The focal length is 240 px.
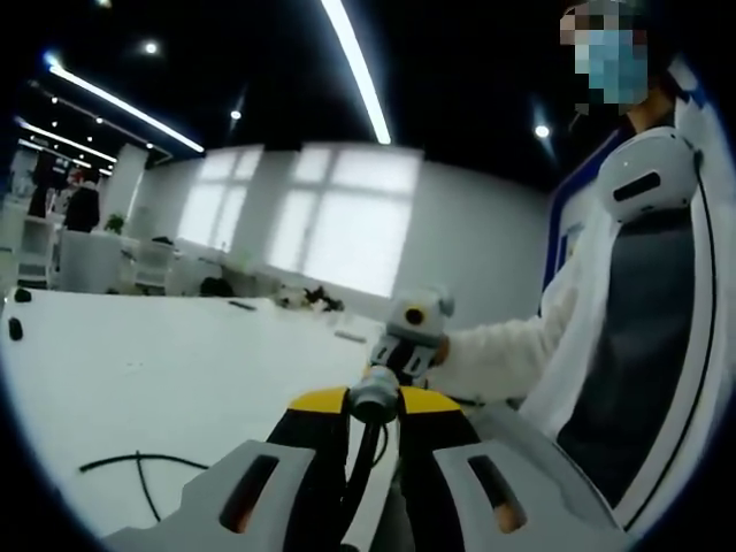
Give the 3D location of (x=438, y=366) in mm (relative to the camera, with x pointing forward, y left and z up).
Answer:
(377, -113, -147)

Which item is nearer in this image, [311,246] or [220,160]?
[311,246]

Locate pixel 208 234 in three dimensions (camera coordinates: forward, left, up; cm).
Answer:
(306.2, 246.7, 67.4)

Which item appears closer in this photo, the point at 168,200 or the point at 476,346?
the point at 476,346

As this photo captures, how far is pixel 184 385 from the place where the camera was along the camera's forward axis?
15.50 inches

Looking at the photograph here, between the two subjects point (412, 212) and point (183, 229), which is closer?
point (412, 212)

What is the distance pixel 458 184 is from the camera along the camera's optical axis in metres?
2.501

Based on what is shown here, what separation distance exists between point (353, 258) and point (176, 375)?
2315 mm

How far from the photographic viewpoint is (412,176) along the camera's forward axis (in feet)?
8.528

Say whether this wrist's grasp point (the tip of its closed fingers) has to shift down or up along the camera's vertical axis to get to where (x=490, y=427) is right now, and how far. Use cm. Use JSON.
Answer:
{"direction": "down", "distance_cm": 13.6}

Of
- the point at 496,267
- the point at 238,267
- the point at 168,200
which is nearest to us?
the point at 496,267

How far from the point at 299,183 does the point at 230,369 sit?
9.044ft

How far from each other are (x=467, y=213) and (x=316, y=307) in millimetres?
1861

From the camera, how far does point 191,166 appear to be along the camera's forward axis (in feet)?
10.778

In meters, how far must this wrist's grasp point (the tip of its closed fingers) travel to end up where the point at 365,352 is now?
1.061

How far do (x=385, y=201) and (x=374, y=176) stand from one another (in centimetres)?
35.8

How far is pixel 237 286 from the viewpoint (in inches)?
94.89

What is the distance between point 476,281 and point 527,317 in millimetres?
758

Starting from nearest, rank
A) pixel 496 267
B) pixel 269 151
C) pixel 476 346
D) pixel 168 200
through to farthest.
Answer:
1. pixel 476 346
2. pixel 496 267
3. pixel 269 151
4. pixel 168 200

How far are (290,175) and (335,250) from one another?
1239 mm

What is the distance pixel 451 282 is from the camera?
2469mm

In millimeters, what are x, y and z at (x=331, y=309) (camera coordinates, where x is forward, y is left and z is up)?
(1978, 324, -260)

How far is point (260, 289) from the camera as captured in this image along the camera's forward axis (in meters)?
2.375

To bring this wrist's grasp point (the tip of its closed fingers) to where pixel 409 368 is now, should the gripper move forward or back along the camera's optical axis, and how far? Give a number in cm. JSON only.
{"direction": "forward", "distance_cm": 17.3}

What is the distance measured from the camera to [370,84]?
58.12 inches

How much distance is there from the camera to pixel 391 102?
213.7 cm

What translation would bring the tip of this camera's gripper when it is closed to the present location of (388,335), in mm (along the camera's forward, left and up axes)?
(227, -21, -23)
